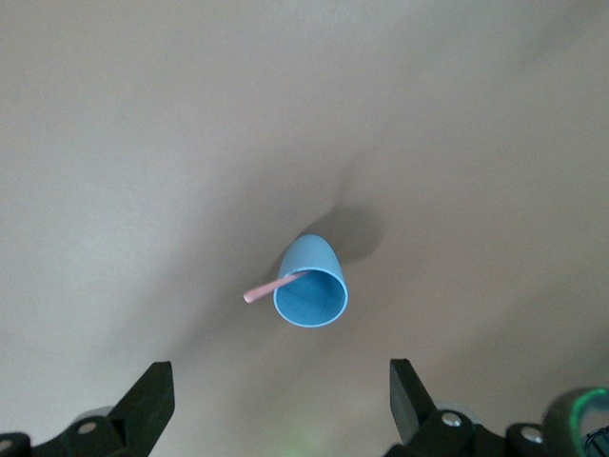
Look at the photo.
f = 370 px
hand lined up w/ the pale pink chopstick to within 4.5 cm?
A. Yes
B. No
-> A. Yes
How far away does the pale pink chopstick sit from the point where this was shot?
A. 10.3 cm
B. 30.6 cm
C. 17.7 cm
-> B. 30.6 cm
